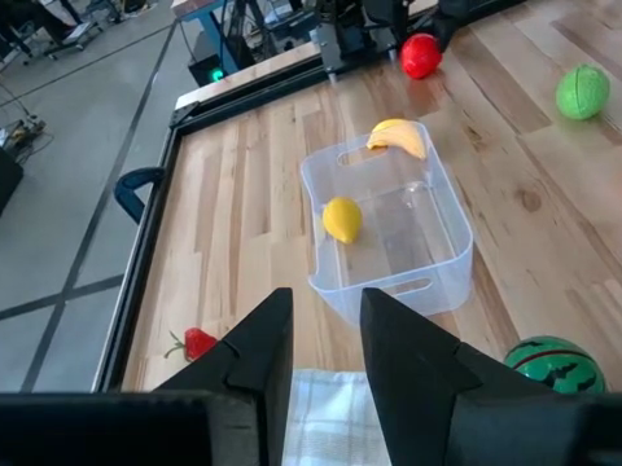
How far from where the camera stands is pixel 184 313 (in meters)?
0.514

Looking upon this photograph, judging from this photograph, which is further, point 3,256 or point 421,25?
point 3,256

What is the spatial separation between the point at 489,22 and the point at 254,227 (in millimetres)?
510

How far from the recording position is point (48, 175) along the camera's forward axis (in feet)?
11.344

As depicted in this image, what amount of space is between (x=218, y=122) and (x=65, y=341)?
5.664 feet

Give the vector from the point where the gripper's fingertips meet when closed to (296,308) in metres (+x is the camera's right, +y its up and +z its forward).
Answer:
(-0.023, -0.063, 0.348)

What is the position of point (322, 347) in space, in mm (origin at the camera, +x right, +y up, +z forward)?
(11, -114, 415)

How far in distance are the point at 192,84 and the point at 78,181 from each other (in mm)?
1246

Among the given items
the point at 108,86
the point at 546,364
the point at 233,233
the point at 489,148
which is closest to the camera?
the point at 546,364

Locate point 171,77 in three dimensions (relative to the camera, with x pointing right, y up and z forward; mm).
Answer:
(-1301, 1458, 3868)

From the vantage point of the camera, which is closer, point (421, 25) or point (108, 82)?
point (421, 25)

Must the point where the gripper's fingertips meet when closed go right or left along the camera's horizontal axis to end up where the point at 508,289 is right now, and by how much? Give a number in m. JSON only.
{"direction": "right", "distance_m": 0.173}

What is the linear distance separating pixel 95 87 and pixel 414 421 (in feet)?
17.659

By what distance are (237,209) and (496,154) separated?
13.77 inches

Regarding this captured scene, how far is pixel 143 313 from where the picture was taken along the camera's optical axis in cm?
54.0

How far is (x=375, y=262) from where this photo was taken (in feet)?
1.511

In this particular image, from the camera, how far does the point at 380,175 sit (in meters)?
0.551

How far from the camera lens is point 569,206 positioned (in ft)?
1.365

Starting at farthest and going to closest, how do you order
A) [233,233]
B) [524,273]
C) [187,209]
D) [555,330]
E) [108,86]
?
[108,86] > [187,209] > [233,233] > [524,273] > [555,330]

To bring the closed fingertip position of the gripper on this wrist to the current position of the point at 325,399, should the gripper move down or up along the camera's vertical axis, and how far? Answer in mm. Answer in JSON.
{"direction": "down", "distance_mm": 123}

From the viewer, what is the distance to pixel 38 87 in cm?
515.9

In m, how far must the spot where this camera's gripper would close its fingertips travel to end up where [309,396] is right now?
0.280

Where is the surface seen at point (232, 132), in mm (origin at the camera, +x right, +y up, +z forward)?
(-145, 185, 772)

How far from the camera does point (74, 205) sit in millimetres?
2920

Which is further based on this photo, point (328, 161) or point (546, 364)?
point (328, 161)

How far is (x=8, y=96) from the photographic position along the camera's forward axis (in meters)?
5.093

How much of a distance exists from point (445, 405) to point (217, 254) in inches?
20.66
